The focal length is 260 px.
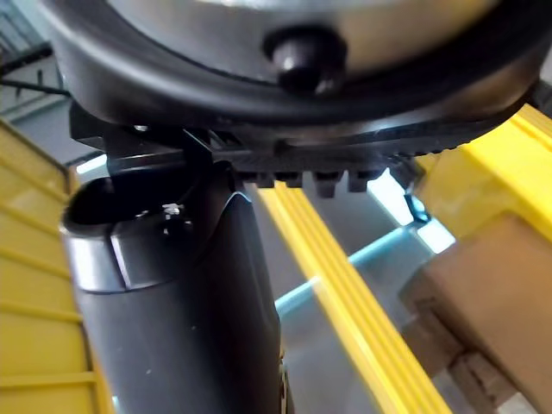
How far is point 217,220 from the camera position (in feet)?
0.21

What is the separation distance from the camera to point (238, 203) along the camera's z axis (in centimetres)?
7.5

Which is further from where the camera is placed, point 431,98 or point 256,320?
point 256,320

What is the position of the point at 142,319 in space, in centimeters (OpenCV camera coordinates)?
(-3.1, 2.5, 6.0)

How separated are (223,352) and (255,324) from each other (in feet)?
0.04

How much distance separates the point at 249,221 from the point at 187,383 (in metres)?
0.04

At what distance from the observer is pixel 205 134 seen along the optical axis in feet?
0.22

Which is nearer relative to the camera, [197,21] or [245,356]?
[197,21]

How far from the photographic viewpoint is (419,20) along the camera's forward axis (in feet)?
0.15

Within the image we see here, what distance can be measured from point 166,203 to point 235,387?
51 mm

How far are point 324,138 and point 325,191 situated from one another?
0.134ft

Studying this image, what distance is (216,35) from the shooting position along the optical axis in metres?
0.05

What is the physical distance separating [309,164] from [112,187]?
5.6 cm

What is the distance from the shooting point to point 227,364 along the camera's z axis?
0.220ft

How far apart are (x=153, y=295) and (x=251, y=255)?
0.03 metres

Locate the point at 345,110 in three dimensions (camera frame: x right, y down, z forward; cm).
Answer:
(1.4, -2.2, 5.7)

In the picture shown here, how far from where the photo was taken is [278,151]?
2.78 inches

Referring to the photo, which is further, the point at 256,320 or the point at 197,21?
the point at 256,320

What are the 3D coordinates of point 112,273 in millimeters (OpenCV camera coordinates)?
(-37, 14, 58)

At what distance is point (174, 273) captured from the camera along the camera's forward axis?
0.06 meters

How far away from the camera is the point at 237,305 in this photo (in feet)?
0.23
